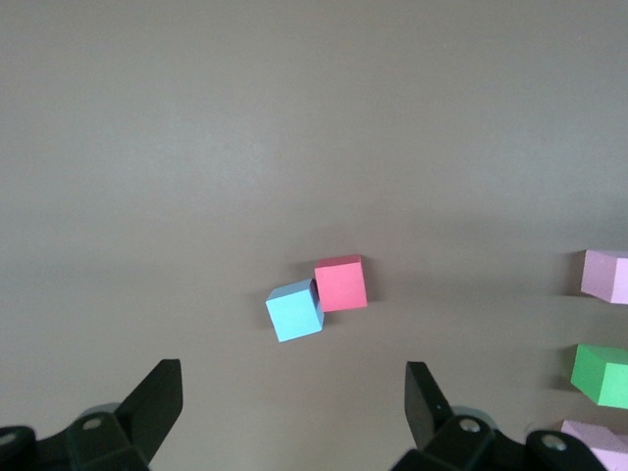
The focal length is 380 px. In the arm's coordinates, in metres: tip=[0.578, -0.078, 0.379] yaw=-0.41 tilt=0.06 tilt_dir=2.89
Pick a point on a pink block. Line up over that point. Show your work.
Pink block: pixel (339, 274)
Where the gripper would land: (326, 258)
Error right in the image: about 0.017 m
Error up in the image: about -0.014 m
Image right, in the arm's axes = (cos(yaw), sin(yaw)) = (cos(-0.41), sin(-0.41)) = (0.917, -0.399)
Image up, in the arm's axes = (-sin(yaw), cos(yaw)) = (0.399, 0.917)
Move = error right * image right + error up * image up = 0.017 * (0.917, -0.399) + (-0.014) * (0.399, 0.917) = (0.010, -0.020) m
Target = tip + move = (0.578, -0.078) + (0.010, -0.020) = (0.588, -0.098) m
Length of the move = sqrt(0.010^2 + (-0.020)^2) = 0.022 m
Lined up before moving (within 0.02 m)? 0.022 >= 0.02, so no
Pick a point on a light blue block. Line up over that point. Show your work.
Light blue block: pixel (292, 304)
Where the gripper would land: (326, 258)
Error right in the image: about -0.043 m
Error up in the image: about -0.055 m
Image right, in the arm's axes = (cos(yaw), sin(yaw)) = (cos(-0.41), sin(-0.41)) = (0.917, -0.399)
Image up, in the arm's axes = (-sin(yaw), cos(yaw)) = (0.399, 0.917)
Move = error right * image right + error up * image up = -0.043 * (0.917, -0.399) + (-0.055) * (0.399, 0.917) = (-0.061, -0.033) m
Target = tip + move = (0.578, -0.078) + (-0.061, -0.033) = (0.517, -0.111) m
Length of the move = sqrt((-0.061)^2 + (-0.033)^2) = 0.069 m
Lined up before moving (within 0.02 m)? 0.069 >= 0.02, so no
